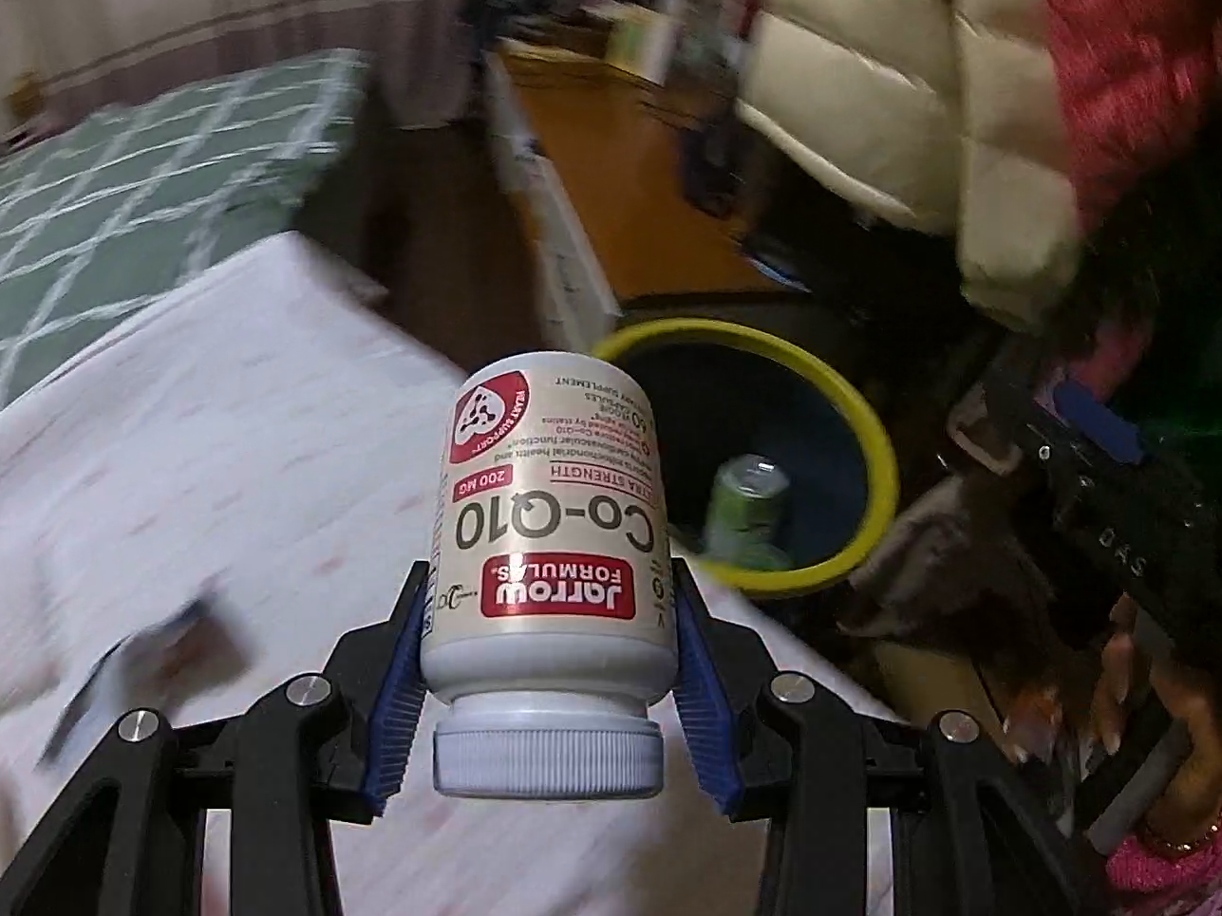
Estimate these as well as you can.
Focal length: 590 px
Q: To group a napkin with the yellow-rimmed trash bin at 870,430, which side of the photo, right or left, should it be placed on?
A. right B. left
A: A. right
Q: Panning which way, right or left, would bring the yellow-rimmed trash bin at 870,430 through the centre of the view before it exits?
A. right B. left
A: A. right
